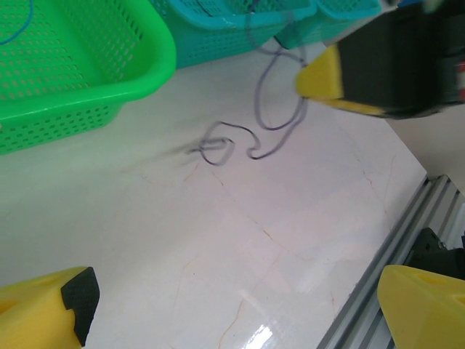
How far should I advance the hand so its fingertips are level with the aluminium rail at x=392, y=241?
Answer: About 27.0 centimetres.
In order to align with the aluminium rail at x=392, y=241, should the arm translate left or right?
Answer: Easy: right.
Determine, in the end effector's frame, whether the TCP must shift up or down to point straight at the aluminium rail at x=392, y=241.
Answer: It's down.
